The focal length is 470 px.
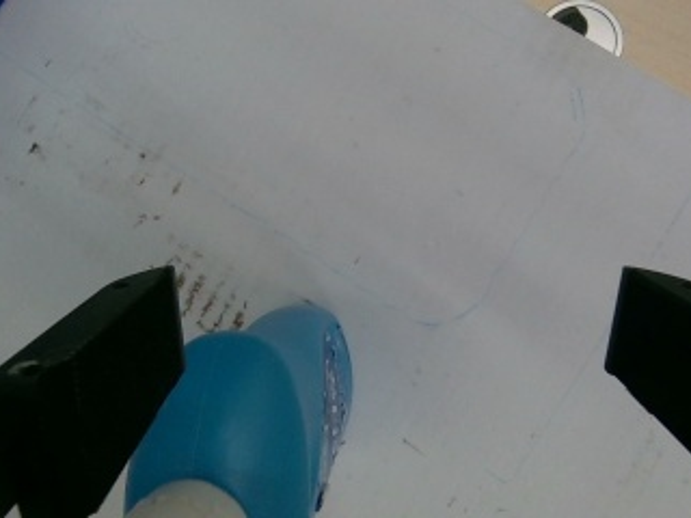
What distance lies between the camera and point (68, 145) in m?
0.310

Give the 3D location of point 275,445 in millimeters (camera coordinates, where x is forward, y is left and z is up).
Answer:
(130, 19, -52)

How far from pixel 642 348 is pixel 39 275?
339mm

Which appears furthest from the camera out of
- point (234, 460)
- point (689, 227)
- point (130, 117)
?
point (130, 117)

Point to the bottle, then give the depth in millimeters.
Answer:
[255, 417], 129 millimeters

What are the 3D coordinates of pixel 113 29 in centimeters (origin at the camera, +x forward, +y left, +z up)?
(31.1, 15.4, 15.3)

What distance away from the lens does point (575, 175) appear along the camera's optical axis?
28.1 centimetres

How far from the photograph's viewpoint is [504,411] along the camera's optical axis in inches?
10.95

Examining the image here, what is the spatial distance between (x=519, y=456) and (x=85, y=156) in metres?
0.332

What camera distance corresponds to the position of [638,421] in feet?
0.888

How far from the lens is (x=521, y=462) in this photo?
0.276m

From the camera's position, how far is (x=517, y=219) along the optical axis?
0.283 metres

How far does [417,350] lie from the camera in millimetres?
284

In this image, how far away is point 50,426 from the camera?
0.199 feet

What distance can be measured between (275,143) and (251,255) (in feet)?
0.238

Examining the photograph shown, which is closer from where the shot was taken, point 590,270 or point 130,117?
point 590,270

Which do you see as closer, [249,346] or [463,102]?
[249,346]

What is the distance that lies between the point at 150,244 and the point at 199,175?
5.5cm
